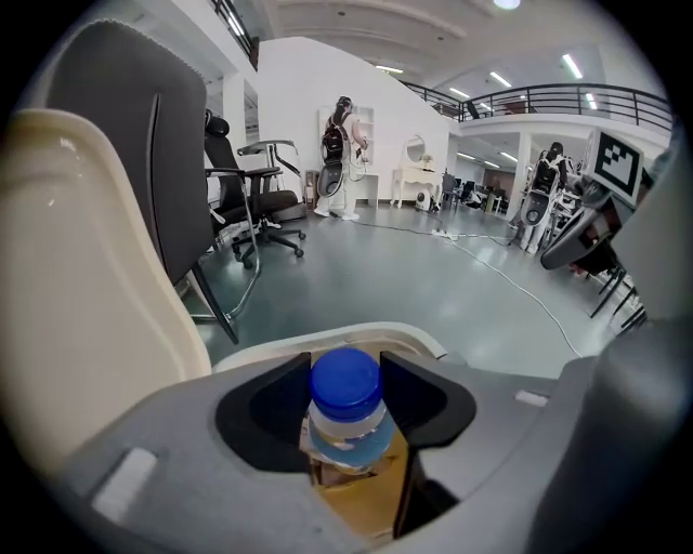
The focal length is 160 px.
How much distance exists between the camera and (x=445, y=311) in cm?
76.7

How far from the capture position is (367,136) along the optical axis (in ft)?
8.671

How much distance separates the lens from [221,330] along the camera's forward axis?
0.637 meters

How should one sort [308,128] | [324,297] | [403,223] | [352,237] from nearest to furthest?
[324,297]
[352,237]
[403,223]
[308,128]

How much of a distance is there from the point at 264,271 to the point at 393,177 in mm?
3403

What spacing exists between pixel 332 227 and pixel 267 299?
4.135 ft

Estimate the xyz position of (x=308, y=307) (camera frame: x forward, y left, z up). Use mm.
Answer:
(787, 192, -168)

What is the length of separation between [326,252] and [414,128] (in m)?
3.699

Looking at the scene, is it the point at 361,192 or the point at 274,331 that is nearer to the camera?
the point at 274,331

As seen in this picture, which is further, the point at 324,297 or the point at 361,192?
the point at 361,192

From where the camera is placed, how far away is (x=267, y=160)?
1.605 m

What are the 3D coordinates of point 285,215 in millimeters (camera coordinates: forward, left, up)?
(2034, 816, 773)

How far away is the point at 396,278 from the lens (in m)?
1.014

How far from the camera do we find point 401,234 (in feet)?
5.657

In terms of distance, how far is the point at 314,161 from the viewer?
2790mm

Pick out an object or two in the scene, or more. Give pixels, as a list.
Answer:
- bottle [347, 403]

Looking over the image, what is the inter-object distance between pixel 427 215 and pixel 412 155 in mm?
1680

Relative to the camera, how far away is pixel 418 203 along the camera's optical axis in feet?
10.093
